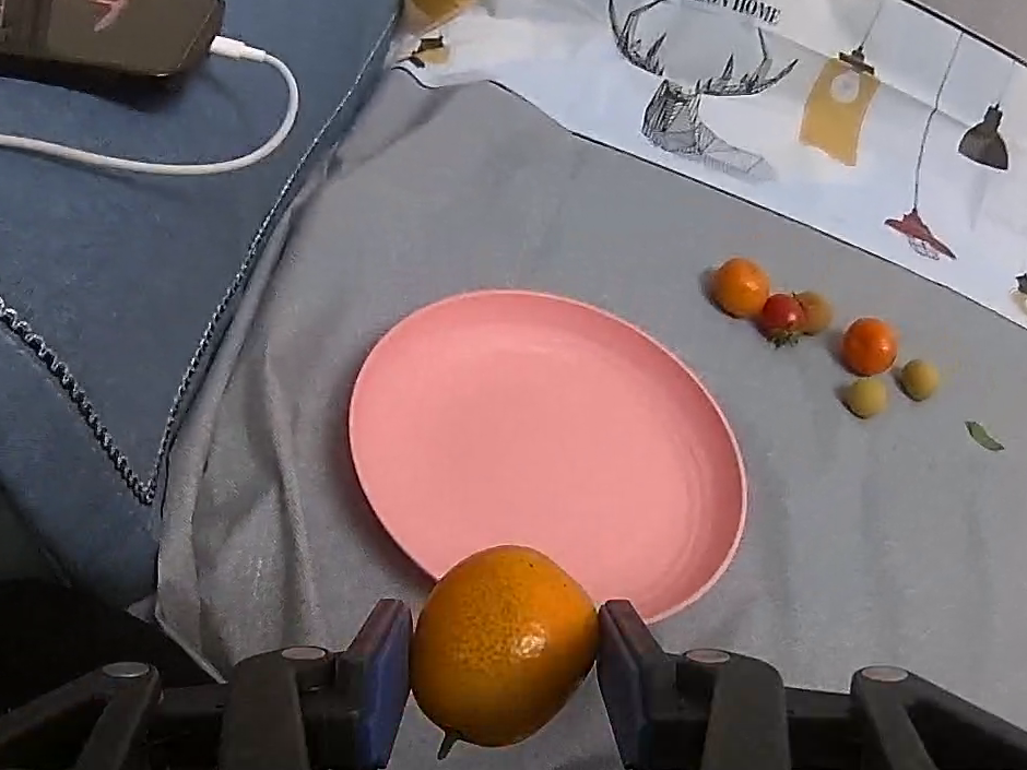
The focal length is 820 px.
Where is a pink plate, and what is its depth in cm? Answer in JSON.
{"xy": [504, 418], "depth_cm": 41.7}
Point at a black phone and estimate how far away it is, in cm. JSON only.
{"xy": [48, 24], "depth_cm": 26.2}
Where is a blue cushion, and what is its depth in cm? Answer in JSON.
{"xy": [48, 305], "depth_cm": 23.0}
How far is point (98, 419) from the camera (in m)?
0.251
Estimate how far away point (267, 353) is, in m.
0.366
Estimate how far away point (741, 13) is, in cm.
66.9
